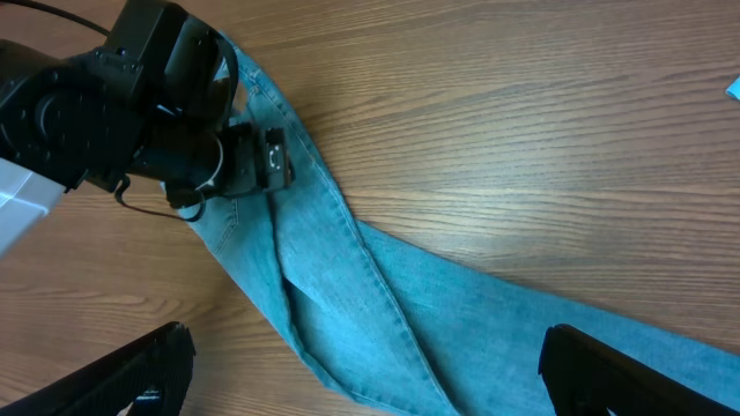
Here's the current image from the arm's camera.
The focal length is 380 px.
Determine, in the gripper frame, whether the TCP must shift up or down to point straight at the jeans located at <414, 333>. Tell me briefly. The gripper should go down.
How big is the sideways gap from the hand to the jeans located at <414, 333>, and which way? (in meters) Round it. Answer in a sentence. Measured sideways from the fingers, the position of the jeans located at <414, 333> is 0.05 meters right.
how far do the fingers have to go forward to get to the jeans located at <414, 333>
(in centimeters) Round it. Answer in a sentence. To be level with the jeans located at <414, 333>, the gripper must still advance 27 centimeters.
